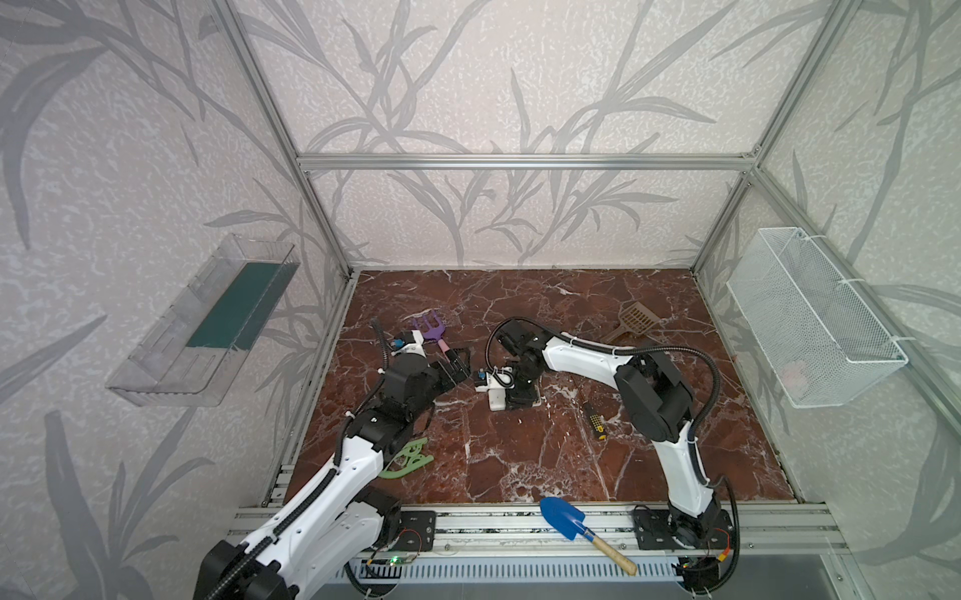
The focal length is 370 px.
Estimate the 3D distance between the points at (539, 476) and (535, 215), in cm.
73.1
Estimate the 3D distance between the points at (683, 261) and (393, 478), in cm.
112.0
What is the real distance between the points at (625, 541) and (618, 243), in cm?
84.3
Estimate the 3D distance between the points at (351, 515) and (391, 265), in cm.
84.1
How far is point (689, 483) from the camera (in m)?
0.610
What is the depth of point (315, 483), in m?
0.486
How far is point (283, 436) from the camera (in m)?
0.938
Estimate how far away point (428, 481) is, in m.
0.824
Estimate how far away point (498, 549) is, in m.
0.743
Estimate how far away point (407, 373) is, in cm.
59.7
